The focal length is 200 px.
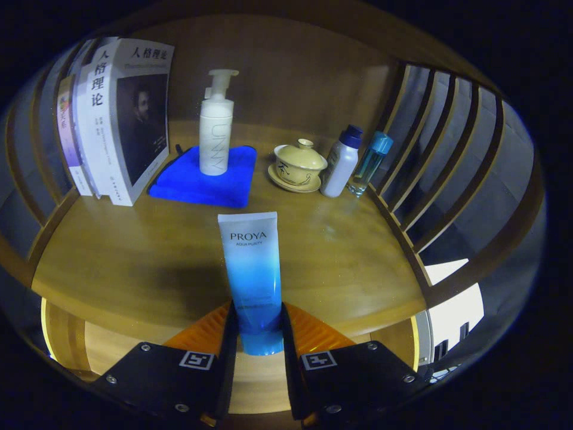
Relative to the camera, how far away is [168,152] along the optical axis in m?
0.297

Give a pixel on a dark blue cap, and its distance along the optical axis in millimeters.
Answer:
(351,136), 241 millimeters

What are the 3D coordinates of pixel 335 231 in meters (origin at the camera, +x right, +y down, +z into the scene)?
(0.067, 0.024, 0.256)

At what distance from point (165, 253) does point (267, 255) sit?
12.4 cm

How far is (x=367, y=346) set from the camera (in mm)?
64

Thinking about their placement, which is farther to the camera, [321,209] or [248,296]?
[321,209]

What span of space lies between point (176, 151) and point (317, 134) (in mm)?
265

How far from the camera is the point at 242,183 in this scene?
10.24 inches

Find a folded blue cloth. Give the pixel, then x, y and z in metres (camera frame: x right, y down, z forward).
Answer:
(208,182), at (-0.101, -0.050, 0.240)

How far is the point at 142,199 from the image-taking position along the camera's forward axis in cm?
21.2

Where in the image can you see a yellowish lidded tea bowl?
(298, 164)

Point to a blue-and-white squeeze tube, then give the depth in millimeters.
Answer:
[252, 269], 116 millimeters

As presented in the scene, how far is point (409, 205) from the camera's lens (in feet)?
0.915

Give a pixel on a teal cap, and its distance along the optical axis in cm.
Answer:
[381,143], 26.8 cm

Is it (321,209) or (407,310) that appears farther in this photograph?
(321,209)

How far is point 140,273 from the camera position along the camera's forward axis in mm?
143

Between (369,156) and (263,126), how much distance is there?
0.190m

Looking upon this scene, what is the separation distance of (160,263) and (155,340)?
0.090 meters

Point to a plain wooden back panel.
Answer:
(289,71)

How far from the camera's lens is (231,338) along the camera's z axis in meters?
0.088

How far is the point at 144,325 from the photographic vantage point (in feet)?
0.351

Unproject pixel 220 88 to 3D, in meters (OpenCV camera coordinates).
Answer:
(-0.070, -0.176, 0.177)

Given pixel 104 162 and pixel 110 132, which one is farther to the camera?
pixel 104 162
